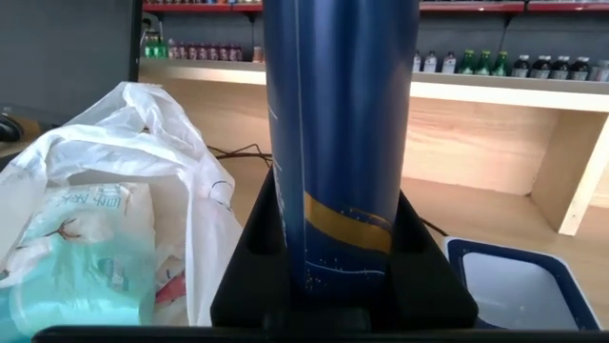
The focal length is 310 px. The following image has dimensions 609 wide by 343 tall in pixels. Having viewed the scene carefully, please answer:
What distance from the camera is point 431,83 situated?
394 mm

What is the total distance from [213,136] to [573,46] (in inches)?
75.57

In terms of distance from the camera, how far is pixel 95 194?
0.316 metres

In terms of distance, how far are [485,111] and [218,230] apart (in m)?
0.425

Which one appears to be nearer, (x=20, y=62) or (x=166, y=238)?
(x=166, y=238)

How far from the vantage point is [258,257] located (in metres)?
0.078

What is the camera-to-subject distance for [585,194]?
381 mm

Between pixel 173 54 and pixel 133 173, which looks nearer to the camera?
pixel 133 173

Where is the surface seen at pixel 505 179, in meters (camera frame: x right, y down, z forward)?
(0.319, 0.009, 0.498)

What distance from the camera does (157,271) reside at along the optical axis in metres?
0.316

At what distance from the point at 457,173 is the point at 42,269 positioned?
1.749ft

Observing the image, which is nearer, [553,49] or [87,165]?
[87,165]

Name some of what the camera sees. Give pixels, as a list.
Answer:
- tube (338,133)

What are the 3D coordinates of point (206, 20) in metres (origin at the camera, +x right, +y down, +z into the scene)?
(-0.660, -1.022, 2.080)

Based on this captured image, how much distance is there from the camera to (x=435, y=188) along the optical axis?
51.5 centimetres

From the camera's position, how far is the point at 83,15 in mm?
388

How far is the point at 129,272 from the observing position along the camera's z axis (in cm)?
23.3

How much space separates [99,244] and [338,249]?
0.246 meters
